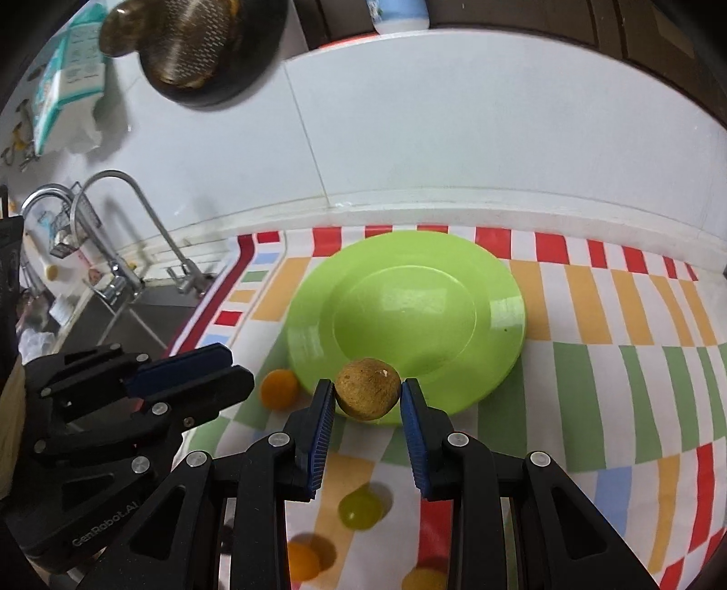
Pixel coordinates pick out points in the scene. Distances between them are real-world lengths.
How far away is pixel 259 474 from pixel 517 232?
0.335 metres

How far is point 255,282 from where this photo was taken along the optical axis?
0.349 meters

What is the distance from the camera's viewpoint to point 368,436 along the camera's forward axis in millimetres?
193

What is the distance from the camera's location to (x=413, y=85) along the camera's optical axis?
0.206 meters

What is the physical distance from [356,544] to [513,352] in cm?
18.0

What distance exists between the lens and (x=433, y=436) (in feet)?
0.255

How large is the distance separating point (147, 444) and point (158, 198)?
0.514 meters

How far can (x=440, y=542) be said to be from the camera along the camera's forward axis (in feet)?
0.432

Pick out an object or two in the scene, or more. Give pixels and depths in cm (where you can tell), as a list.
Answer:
- green fruit (360, 509): 14.1 cm
- orange fruit (278, 389): 20.7 cm
- lime green plate (491, 291): 24.0 cm
- small brown round fruit (368, 390): 10.9 cm
- colourful striped cloth (614, 363)

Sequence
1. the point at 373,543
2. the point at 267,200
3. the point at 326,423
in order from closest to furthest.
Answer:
the point at 326,423
the point at 373,543
the point at 267,200

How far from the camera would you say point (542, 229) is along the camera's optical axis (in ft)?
0.906

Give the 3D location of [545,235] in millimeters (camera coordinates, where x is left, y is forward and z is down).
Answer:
(-212, 277, -91)

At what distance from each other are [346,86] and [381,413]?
11.67 inches

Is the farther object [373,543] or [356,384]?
[373,543]

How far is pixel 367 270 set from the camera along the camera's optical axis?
29.8cm

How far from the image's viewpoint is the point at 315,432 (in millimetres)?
80

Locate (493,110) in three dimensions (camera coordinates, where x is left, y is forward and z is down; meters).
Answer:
(-0.126, 0.206, -0.202)

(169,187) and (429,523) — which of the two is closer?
(429,523)
